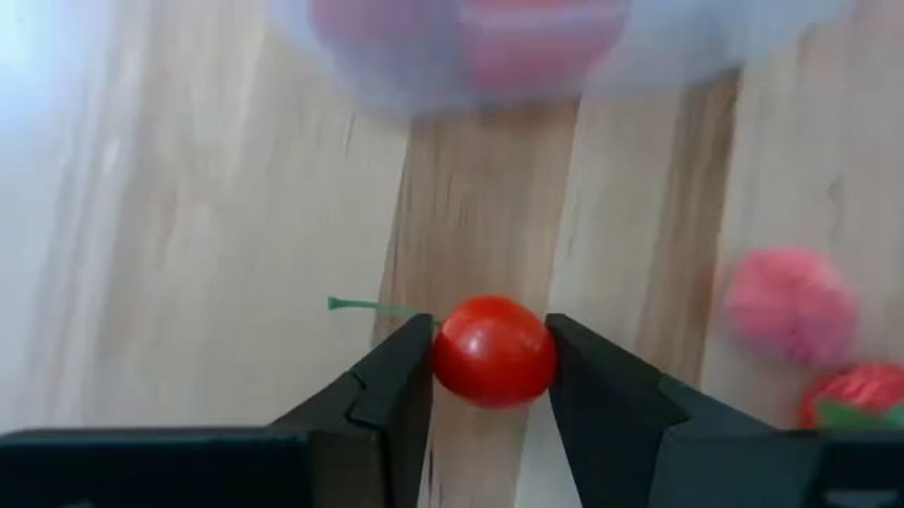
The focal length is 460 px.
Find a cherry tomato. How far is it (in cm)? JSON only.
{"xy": [495, 347], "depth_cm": 9.0}
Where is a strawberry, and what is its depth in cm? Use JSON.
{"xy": [855, 401], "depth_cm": 10.0}
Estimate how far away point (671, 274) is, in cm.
11.9
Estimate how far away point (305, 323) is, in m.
0.12
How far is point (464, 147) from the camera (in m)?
0.12
